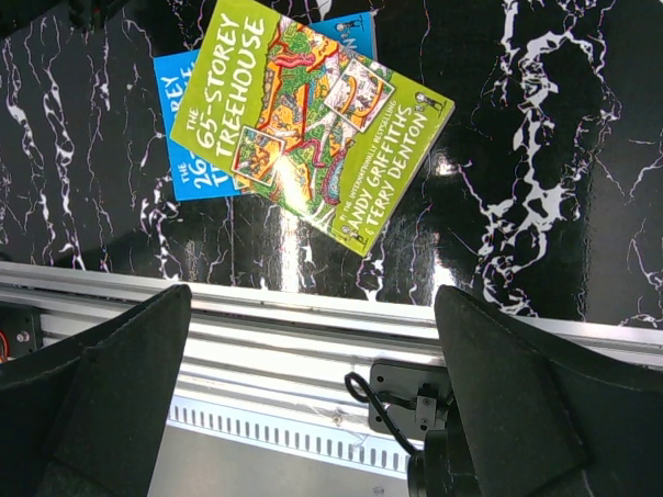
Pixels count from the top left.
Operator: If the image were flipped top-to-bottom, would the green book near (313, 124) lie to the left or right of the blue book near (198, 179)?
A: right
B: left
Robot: A
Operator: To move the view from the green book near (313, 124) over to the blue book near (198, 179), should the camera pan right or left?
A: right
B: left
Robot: B
